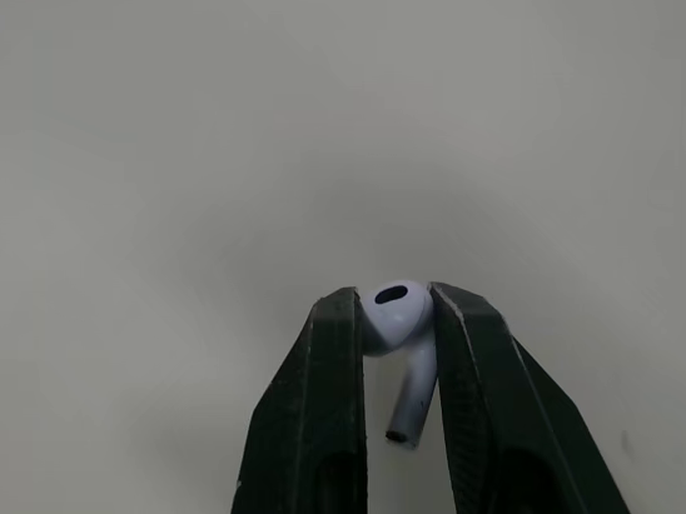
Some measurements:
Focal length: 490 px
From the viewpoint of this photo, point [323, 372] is 6.9 cm away.
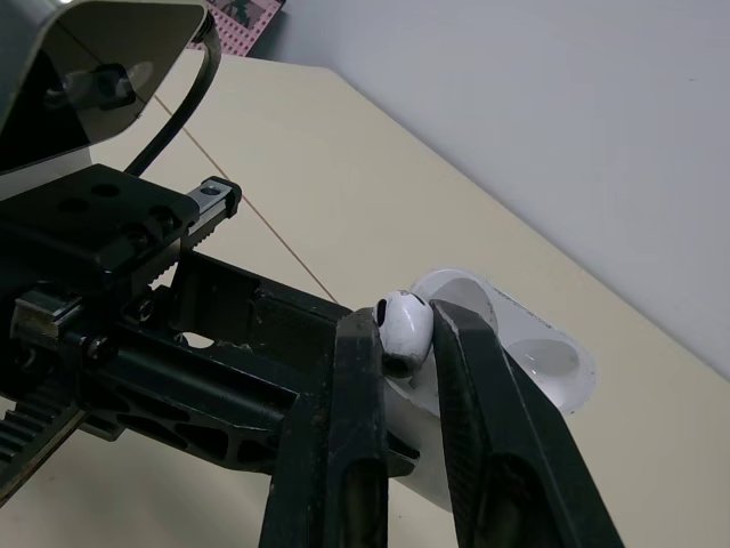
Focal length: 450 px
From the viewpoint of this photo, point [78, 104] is 8.3 cm away.
